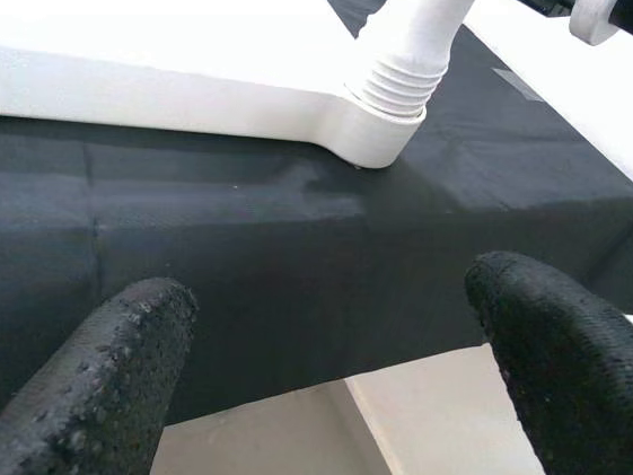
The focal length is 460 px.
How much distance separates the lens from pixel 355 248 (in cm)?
25.9

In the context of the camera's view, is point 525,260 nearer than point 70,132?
Yes

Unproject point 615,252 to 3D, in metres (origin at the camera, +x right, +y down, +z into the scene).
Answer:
(0.266, 0.013, 0.413)

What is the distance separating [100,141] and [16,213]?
5.7 centimetres

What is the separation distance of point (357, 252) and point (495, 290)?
0.168 m

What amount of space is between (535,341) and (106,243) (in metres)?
0.171

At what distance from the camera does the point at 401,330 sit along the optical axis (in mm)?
314

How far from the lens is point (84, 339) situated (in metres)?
0.068

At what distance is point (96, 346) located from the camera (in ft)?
0.217

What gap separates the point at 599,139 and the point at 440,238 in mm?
329

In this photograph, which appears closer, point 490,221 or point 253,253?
point 253,253

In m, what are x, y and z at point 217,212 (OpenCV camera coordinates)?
(-0.048, -0.012, 0.220)

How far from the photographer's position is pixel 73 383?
0.060m

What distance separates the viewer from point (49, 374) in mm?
62

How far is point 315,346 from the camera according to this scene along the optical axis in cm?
28.0

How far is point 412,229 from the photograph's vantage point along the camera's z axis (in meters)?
0.275

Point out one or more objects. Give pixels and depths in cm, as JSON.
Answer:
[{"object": "threaded corner socket", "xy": [370, 134], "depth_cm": 26.4}]

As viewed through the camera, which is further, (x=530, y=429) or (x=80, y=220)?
(x=80, y=220)
